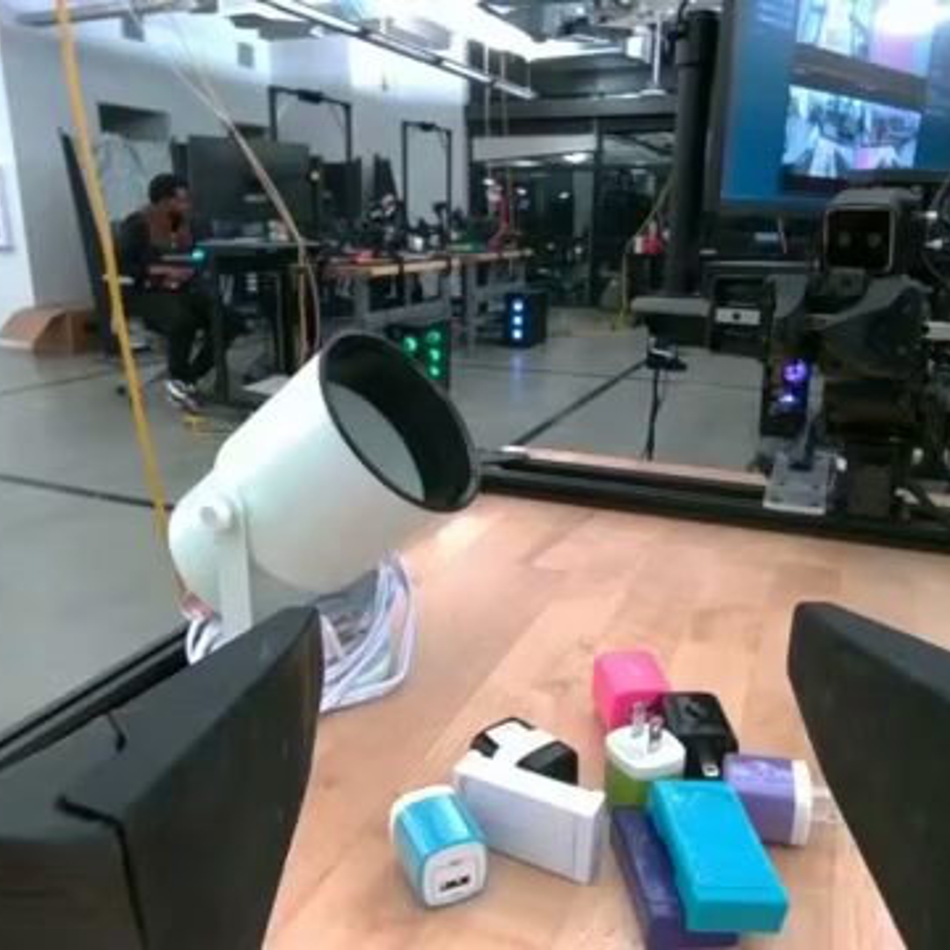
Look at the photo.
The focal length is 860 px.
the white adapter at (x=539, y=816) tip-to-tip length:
0.064 m
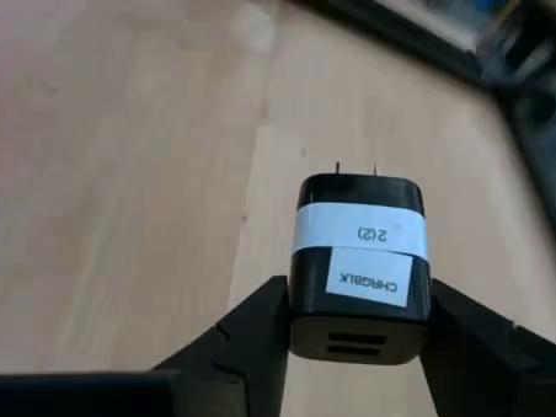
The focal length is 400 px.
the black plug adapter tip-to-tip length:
0.045 m
